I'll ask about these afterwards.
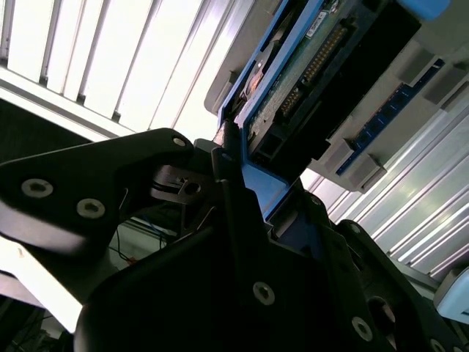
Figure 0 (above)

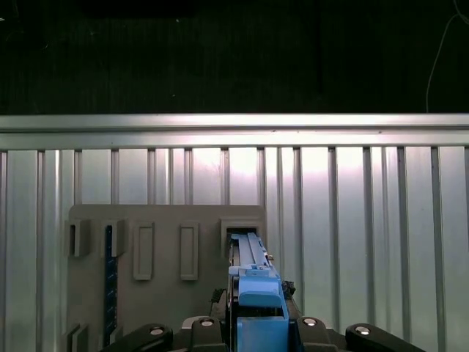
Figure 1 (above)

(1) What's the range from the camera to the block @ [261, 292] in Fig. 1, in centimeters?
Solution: approx. 12.4 cm
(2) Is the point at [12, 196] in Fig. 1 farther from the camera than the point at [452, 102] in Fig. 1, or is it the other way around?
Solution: the point at [452, 102] in Fig. 1
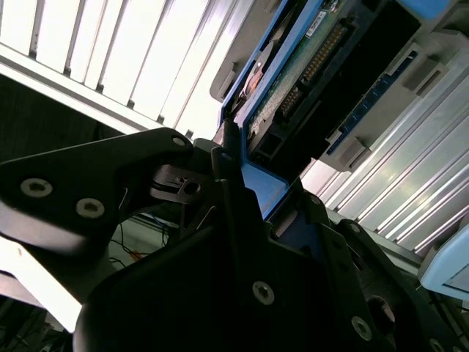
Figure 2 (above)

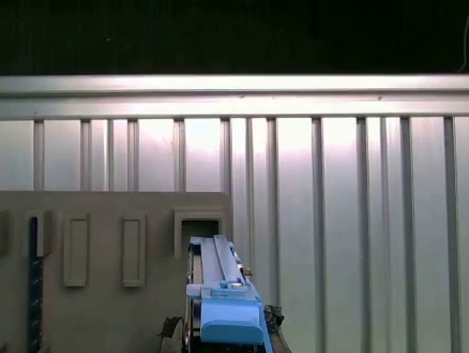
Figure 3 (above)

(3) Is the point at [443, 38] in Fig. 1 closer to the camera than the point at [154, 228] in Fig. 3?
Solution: no
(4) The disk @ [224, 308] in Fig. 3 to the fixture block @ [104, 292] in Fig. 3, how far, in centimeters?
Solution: approx. 24.8 cm
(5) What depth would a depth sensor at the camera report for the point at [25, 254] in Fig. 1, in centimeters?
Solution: approx. 30.4 cm
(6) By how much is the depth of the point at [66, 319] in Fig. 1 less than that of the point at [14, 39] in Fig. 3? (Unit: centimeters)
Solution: 81.4 cm
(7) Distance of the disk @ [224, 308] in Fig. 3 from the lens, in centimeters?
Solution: approx. 12.4 cm
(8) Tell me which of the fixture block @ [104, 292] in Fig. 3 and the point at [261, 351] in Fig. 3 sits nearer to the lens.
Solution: the point at [261, 351] in Fig. 3
